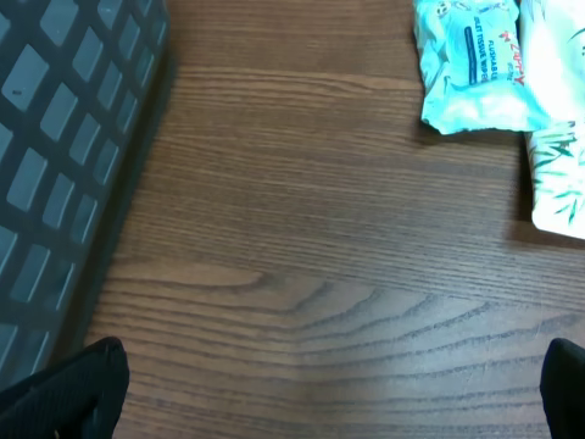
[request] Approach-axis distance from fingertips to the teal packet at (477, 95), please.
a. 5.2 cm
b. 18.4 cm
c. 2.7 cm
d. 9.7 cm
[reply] b
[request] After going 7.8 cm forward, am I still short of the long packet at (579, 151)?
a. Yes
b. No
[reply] a
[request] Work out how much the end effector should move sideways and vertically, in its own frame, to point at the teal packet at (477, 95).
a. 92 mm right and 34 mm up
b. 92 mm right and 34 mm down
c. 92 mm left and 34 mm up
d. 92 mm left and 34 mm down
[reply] a
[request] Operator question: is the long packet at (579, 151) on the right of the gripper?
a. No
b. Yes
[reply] b
